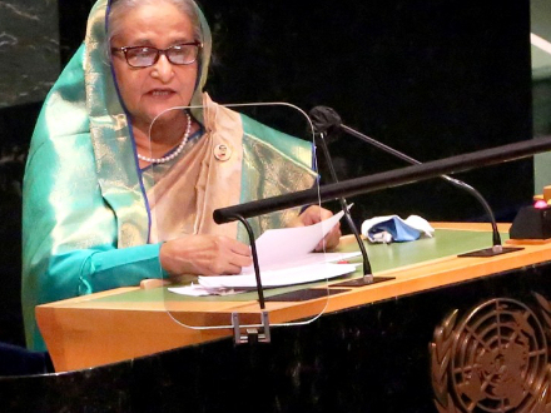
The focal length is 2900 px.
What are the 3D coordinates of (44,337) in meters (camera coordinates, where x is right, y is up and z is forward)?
(-0.48, -0.27, 6.05)

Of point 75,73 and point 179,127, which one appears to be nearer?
point 179,127

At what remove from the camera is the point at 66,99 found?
772 centimetres

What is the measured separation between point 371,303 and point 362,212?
595cm

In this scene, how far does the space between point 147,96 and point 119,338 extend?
1713mm

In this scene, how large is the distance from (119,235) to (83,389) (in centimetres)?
231

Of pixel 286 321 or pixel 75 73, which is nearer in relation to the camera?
pixel 286 321

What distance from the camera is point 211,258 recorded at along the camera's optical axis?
232 inches

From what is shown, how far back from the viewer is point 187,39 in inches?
291

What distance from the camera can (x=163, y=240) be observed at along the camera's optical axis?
637 cm

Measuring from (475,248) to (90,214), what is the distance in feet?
3.46

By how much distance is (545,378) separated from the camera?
6295mm

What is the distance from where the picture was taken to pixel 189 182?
679 cm

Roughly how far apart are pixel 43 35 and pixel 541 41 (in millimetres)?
3134

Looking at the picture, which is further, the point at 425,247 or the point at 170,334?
the point at 425,247

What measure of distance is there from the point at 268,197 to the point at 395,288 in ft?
1.09

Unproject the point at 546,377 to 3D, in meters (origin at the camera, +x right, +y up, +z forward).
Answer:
(0.59, -0.37, 6.30)

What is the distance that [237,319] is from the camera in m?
5.36

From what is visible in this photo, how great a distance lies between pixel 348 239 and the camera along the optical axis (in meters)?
7.52

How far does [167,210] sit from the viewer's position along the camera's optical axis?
6309 mm

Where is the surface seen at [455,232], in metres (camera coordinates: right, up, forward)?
(0.47, -0.07, 7.64)
